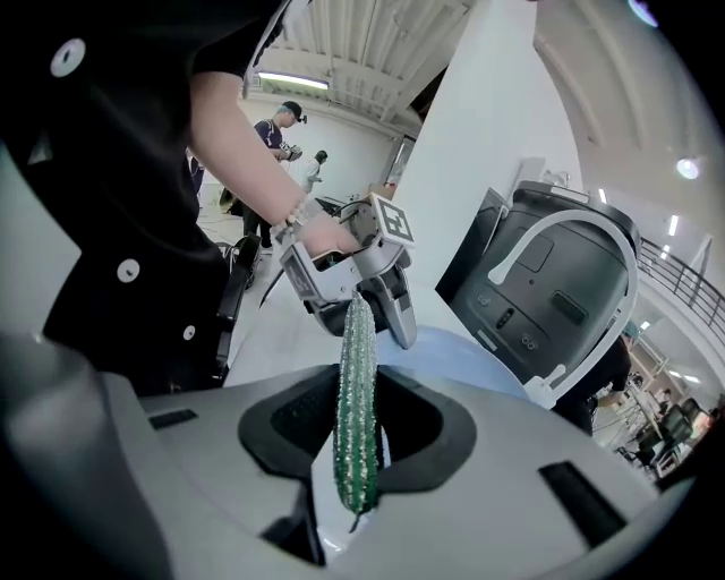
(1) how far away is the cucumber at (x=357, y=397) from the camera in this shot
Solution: 7.9 cm, roughly.
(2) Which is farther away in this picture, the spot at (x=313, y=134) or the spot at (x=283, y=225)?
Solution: The spot at (x=313, y=134) sits farther back.
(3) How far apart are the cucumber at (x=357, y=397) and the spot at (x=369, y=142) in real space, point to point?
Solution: It comes to 328.3 cm.
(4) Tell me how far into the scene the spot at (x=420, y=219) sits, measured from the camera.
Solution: 56.4 cm or so.
